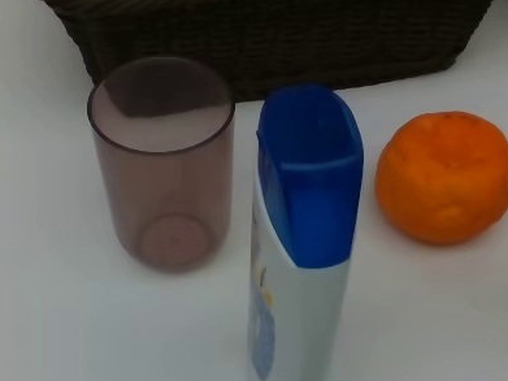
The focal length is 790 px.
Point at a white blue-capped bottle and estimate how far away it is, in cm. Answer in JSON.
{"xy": [311, 155], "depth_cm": 25.7}
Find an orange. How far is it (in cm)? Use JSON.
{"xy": [446, 172], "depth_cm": 41.0}
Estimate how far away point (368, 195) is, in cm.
47.0
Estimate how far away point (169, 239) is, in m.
0.410
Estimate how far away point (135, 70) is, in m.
0.387
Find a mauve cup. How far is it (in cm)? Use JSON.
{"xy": [160, 113], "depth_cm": 40.9}
